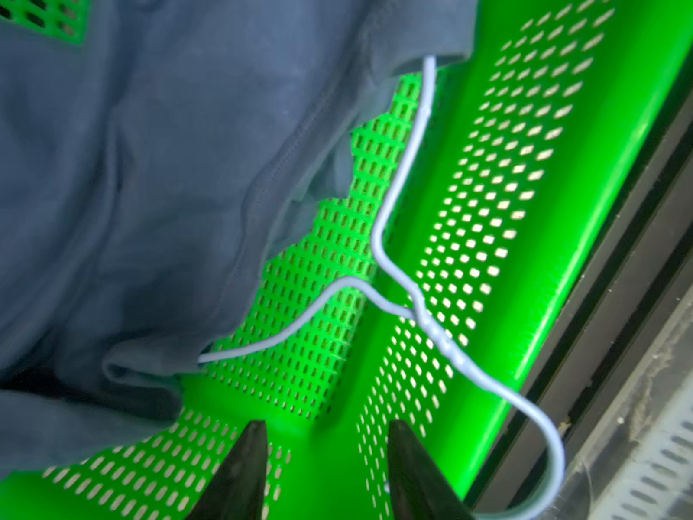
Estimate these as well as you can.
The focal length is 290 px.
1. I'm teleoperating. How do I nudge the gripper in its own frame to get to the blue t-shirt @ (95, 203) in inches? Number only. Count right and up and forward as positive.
[-4.2, +2.0, +2.8]
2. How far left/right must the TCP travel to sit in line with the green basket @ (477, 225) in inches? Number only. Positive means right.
+2.7
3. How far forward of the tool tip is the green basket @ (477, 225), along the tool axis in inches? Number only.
2.4
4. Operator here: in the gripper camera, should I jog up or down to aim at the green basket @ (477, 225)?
up
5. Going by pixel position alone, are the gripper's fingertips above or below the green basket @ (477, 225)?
below
